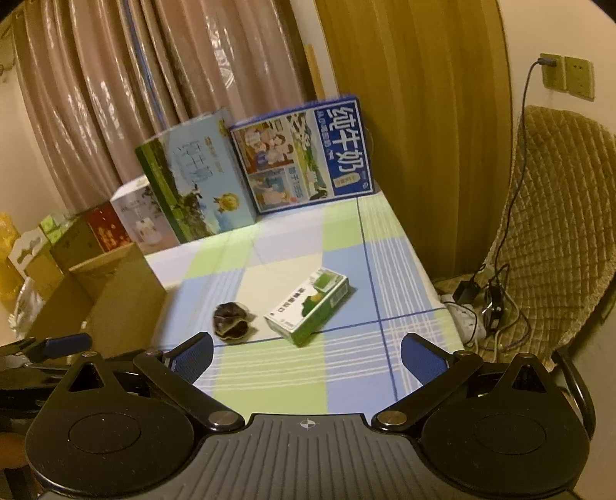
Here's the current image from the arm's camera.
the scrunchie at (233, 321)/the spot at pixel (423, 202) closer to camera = scrunchie at (233, 321)
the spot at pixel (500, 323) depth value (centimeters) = 59.7
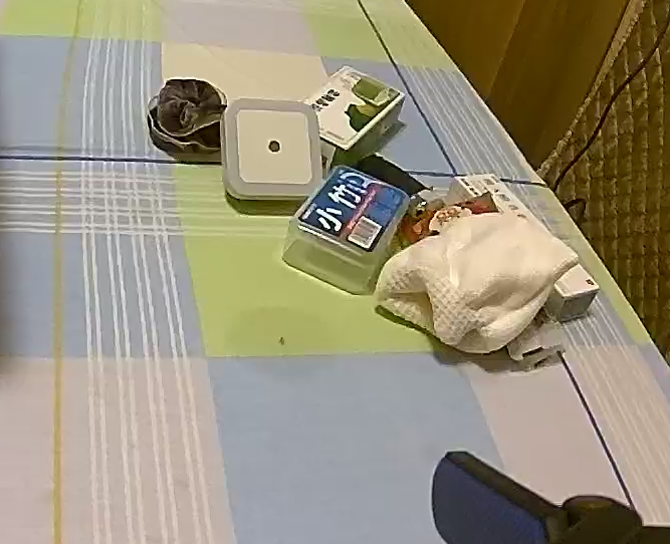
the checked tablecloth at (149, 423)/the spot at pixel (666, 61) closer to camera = checked tablecloth at (149, 423)
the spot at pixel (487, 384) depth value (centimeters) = 42.3
